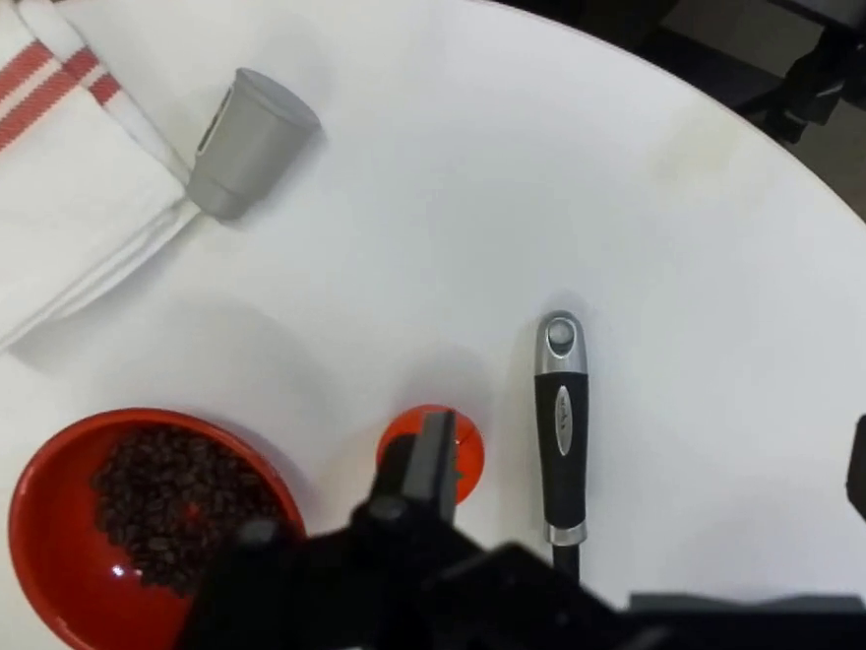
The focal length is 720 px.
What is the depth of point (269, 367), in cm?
41.7
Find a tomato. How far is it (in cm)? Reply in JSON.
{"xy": [470, 459], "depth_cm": 38.6}
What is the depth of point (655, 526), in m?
0.432
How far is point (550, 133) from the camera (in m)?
0.384
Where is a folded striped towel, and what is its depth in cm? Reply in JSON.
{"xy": [33, 196], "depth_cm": 36.5}
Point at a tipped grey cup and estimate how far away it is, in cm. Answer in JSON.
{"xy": [250, 148], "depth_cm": 37.3}
